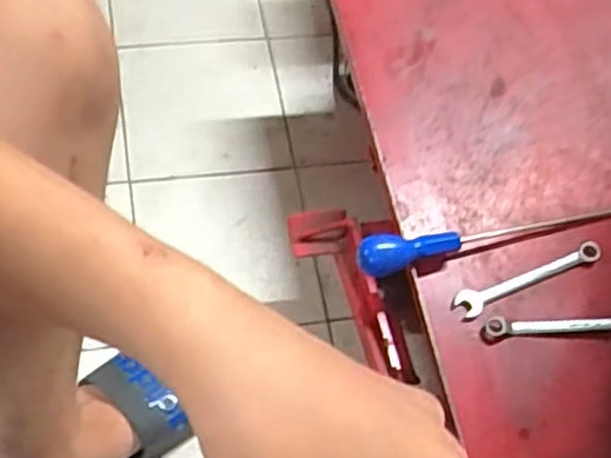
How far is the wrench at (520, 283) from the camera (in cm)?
64.8
